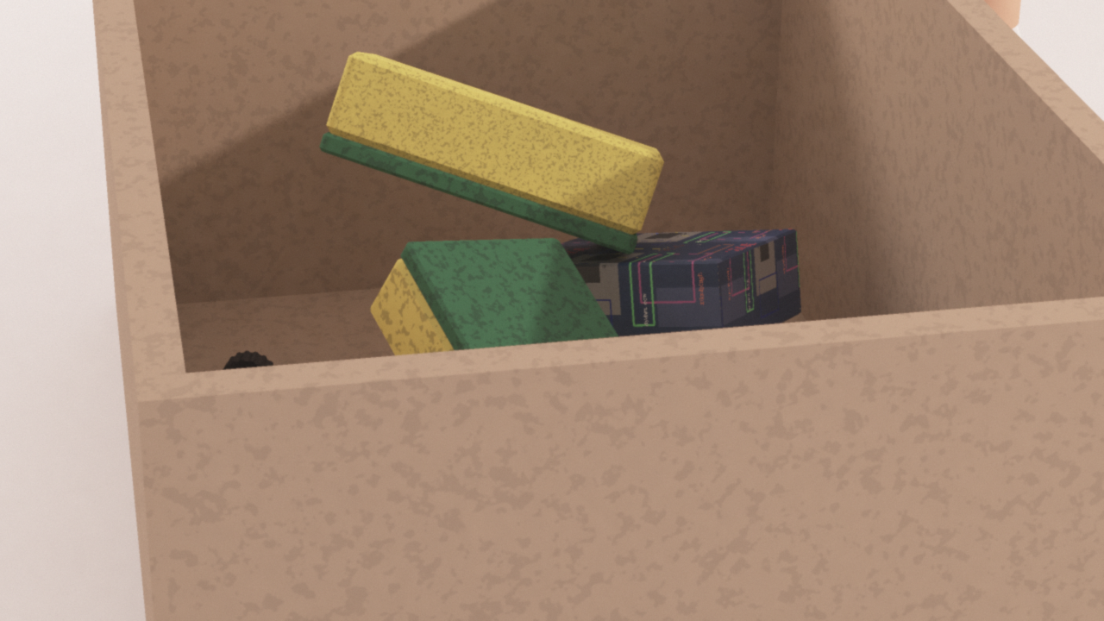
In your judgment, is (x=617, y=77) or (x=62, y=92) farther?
(x=62, y=92)

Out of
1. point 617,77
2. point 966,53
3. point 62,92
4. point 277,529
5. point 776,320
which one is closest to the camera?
point 277,529

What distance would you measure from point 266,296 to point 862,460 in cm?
40.7

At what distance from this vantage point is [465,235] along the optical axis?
938 millimetres

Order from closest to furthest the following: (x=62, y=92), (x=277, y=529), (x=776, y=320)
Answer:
(x=277, y=529) < (x=776, y=320) < (x=62, y=92)

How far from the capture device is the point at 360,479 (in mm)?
545

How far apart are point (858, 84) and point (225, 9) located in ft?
0.733

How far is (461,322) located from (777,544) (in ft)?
0.489

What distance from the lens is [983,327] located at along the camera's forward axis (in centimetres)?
56.0

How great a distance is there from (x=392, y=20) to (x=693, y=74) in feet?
0.379

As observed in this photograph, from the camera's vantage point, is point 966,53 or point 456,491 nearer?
point 456,491

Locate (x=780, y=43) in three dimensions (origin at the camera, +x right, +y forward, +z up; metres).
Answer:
(0.085, 0.926, 0.099)

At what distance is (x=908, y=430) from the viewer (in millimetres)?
568

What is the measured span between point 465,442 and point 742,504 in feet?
0.222

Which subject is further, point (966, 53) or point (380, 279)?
point (380, 279)

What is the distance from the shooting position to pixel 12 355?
897 millimetres

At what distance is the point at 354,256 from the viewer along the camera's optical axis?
36.74 inches

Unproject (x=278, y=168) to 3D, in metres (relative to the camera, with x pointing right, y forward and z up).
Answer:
(-0.100, 0.911, 0.052)

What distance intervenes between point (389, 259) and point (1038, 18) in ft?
1.386

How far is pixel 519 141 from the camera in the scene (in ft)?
2.473

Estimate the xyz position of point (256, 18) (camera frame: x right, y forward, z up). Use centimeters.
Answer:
(-10.4, 88.3, 10.3)

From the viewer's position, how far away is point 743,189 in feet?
3.125

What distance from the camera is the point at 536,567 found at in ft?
1.854
